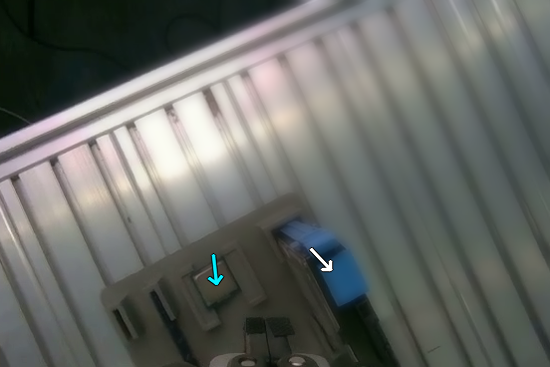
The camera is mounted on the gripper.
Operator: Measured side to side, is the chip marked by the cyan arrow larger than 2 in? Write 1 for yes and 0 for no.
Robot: 0
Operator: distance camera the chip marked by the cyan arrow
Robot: Around 14.1 in.
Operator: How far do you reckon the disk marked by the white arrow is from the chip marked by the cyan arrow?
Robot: Around 6.4 in.
